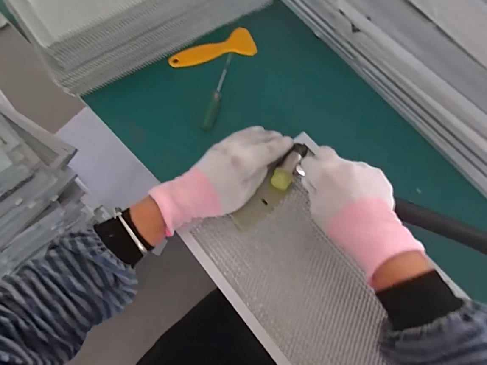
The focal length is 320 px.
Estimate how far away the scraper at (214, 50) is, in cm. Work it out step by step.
Opposite edges: (168, 58), (255, 44)
True size: about 13.0 cm
Apparent size = sqrt((255 - 168)^2 + (58 - 44)^2) = 88 px
Depth = focal length * true size / apparent size = 320 * 13.0 / 88 = 47.3 cm
